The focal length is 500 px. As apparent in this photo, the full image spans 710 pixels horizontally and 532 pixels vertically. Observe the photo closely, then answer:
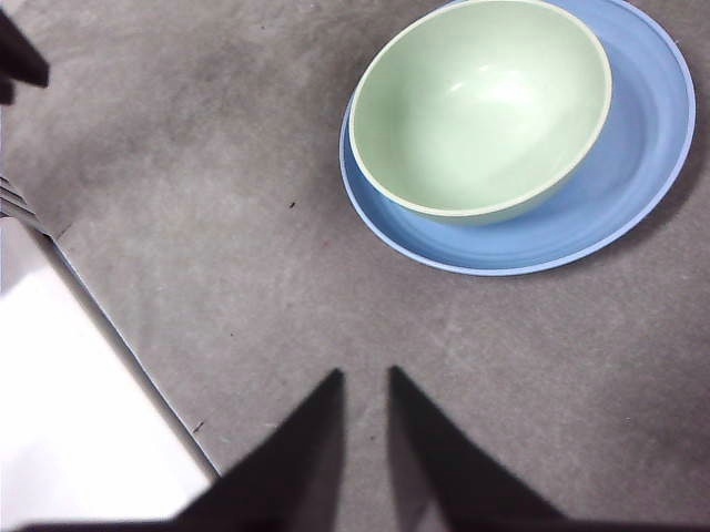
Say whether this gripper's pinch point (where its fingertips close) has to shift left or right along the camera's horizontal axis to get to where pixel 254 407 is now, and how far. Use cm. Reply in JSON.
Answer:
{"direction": "left", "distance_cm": 6.8}

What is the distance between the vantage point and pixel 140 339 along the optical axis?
13.93 inches

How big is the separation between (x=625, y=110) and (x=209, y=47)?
34.0 cm

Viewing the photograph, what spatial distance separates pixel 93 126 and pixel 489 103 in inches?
13.87

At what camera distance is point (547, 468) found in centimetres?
24.5

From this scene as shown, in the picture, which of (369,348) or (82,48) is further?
(82,48)

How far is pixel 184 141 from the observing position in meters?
0.410

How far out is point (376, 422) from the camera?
0.280m

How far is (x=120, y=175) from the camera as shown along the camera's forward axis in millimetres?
421

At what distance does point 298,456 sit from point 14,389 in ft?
1.282

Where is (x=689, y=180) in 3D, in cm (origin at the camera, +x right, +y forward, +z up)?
(17.5, 27.1, 4.6)

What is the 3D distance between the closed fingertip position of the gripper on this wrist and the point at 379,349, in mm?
173

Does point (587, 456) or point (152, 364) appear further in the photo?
point (152, 364)

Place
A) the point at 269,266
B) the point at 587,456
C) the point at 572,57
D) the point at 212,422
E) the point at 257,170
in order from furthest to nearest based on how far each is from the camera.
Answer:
the point at 257,170 → the point at 269,266 → the point at 212,422 → the point at 572,57 → the point at 587,456

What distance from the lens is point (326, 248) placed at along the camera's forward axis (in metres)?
0.331

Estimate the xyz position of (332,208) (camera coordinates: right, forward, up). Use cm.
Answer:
(-2.2, 34.2, 3.8)

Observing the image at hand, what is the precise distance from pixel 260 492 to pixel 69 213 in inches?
16.95

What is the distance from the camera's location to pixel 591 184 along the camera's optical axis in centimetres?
28.2

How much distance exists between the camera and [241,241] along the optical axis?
35.6cm

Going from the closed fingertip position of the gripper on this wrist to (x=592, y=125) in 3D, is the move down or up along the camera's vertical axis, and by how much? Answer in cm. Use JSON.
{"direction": "up", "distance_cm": 9.7}

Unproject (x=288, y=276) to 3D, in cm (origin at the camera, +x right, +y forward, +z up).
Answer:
(-5.0, 33.3, -0.8)

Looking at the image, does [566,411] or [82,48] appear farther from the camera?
[82,48]

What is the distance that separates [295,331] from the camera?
31.6 centimetres

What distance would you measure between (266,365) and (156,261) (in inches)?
5.09

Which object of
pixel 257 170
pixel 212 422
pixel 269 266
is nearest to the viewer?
pixel 212 422

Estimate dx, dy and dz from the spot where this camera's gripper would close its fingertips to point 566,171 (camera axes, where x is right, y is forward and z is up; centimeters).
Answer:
(9.5, 11.5, 7.4)

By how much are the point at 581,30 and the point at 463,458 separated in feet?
0.815
